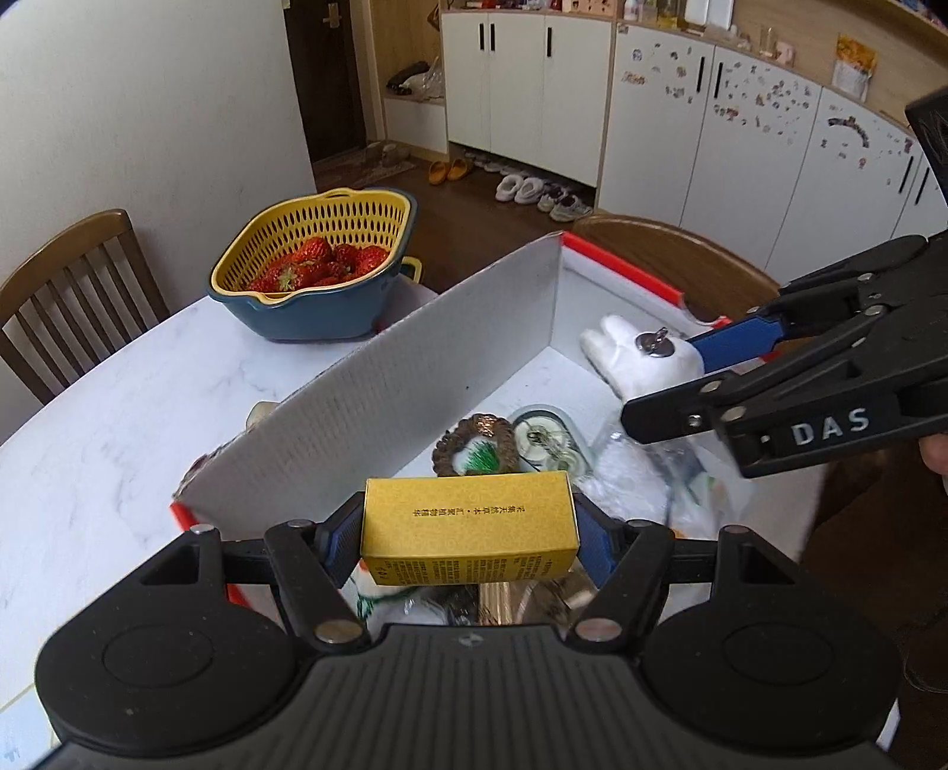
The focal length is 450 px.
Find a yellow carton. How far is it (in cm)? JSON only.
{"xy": [468, 525], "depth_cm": 13.6}
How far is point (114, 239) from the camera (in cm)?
72.3
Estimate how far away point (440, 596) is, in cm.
21.3
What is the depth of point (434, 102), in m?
2.158
